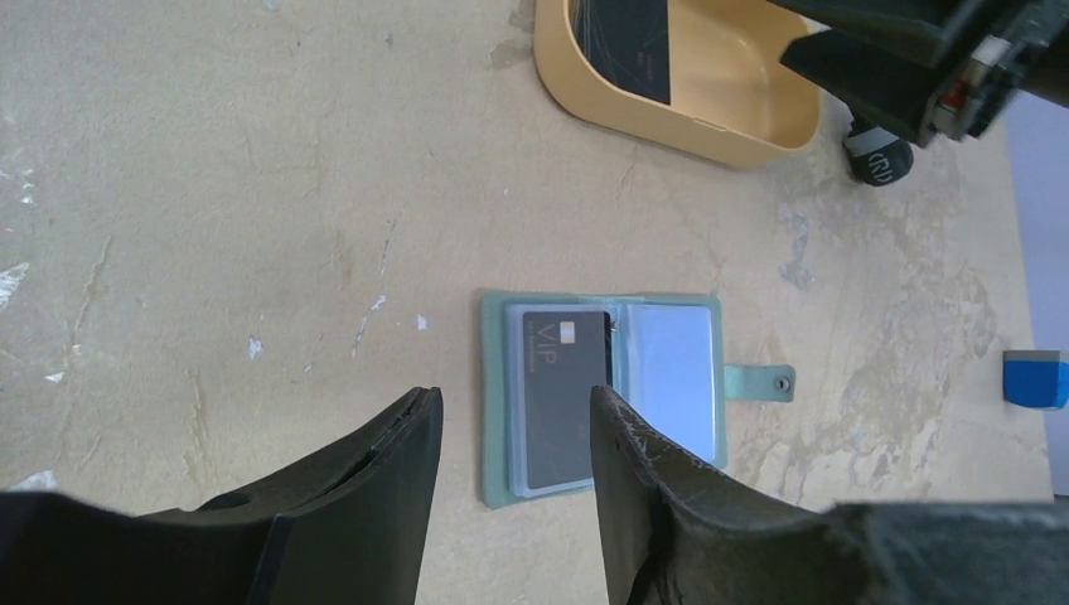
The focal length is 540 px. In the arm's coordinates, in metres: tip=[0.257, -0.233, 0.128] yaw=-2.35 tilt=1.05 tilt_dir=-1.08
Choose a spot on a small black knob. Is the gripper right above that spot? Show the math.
Small black knob: at (879, 156)
Going straight down, the gripper lands at: (409, 394)
Gap right in the image ≈ 0.333 m
Gap up in the image ≈ 0.171 m
Image right, in the arm's axes = (cos(yaw), sin(yaw)) = (cos(-2.35), sin(-2.35)) = (-0.703, -0.711)
Image up, in the arm's axes = (-sin(yaw), cos(yaw)) = (0.711, -0.703)
Move = gap right × image right + gap up × image up = 0.333 × (-0.703, -0.711) + 0.171 × (0.711, -0.703) = (-0.113, -0.357) m
Goal = tip + move = (0.257, -0.233) + (-0.113, -0.357) = (0.144, -0.590) m
Distance to move = √((-0.113)² + (-0.357)²) = 0.374 m
Lined up (within 0.02 m)? 0.374 ≥ 0.02, so no
